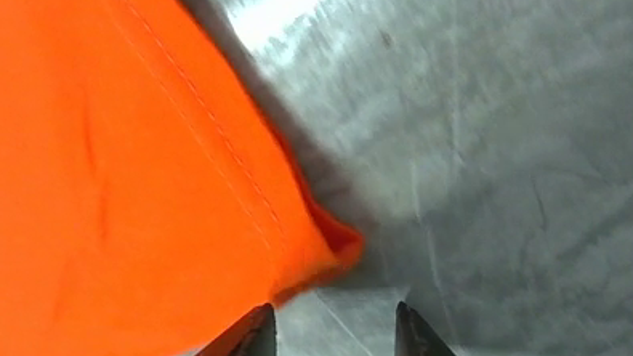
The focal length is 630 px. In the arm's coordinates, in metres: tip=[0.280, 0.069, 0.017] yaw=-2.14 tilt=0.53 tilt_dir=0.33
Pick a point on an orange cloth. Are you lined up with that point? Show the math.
Orange cloth: pixel (66, 199)
Going straight down, the gripper lands at: (347, 304)
Gap right in the image: about -0.087 m
Gap up in the image: about 0.012 m
Image right, in the arm's axes = (cos(yaw), sin(yaw)) = (cos(-2.14), sin(-2.14)) = (-0.539, -0.842)
Image up, in the arm's axes = (-sin(yaw), cos(yaw)) = (0.842, -0.539)
Move = gap right * image right + gap up * image up = -0.087 * (-0.539, -0.842) + 0.012 * (0.842, -0.539) = (0.057, 0.067) m
Target = tip + move = (0.280, 0.069) + (0.057, 0.067) = (0.337, 0.136) m
Distance to move = sqrt(0.057^2 + 0.067^2) = 0.088 m
Lined up (within 0.02 m)? 0.088 >= 0.02, so no
